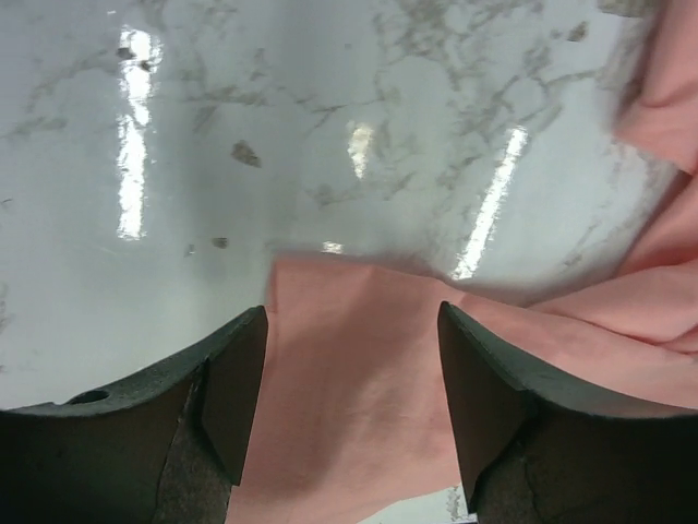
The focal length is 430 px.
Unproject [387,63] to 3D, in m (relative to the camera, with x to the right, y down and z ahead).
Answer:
(0.011, -0.067, 0.142)

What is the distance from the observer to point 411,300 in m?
0.172

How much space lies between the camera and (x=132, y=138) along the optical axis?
0.437 feet

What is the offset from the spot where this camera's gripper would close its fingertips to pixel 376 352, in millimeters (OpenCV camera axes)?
(10, 16, 20)

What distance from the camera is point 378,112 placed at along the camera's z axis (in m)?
0.149

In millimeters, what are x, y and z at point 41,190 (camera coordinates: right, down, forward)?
(-99, -23, 133)

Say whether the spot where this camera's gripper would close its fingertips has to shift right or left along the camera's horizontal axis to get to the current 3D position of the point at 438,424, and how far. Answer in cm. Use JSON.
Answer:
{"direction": "right", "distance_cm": 3.6}

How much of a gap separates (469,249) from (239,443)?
0.394ft

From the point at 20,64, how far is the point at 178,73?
41 millimetres

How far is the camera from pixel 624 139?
0.175 m

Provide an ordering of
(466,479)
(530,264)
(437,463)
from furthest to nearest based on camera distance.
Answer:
1. (530,264)
2. (437,463)
3. (466,479)

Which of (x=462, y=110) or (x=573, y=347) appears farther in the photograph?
(x=573, y=347)

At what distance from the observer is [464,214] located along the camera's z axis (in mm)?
176

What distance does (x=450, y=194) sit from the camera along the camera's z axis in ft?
0.560

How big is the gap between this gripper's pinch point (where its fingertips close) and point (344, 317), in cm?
2.6

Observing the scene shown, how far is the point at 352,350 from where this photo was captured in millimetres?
171

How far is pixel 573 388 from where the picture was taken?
79 mm

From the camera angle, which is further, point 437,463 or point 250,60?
point 437,463

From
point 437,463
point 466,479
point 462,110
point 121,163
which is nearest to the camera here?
point 466,479

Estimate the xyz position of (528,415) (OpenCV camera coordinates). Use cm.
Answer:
(2.9, 2.6, 7.2)

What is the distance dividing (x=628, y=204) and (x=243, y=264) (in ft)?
0.572

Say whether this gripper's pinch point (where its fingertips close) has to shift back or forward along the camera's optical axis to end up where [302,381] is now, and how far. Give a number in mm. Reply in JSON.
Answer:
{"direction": "forward", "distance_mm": 23}

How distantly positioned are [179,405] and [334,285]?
0.327ft

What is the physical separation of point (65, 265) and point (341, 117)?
10.8 cm

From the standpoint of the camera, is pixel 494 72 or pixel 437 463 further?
pixel 437 463

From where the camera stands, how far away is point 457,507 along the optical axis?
27.5cm

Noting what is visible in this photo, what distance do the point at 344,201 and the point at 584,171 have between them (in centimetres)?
10.5
